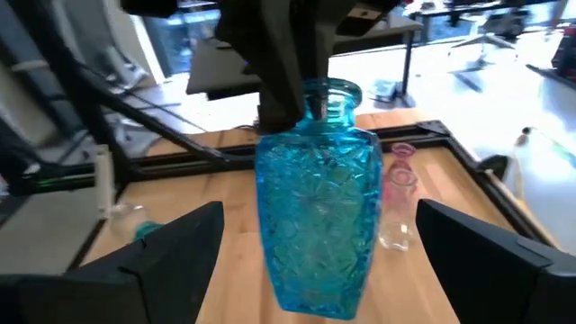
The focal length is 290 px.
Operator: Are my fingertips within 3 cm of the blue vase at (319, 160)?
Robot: No
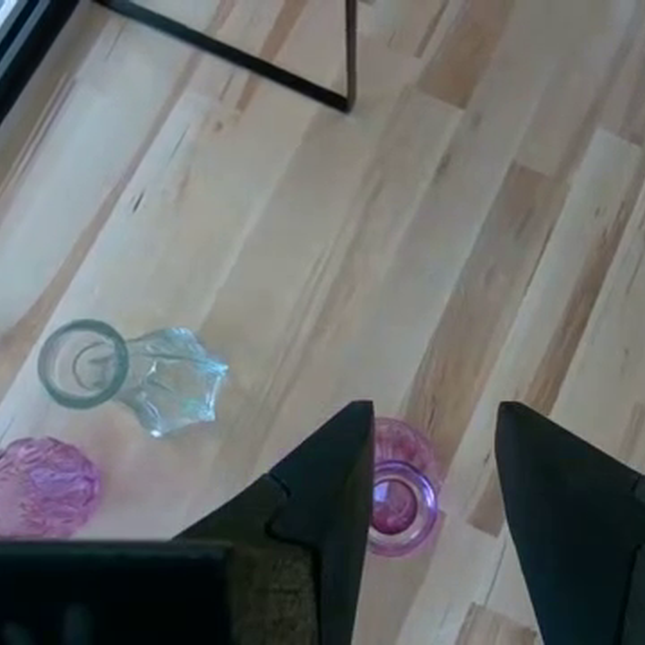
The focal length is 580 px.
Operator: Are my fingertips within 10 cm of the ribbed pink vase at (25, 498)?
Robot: No
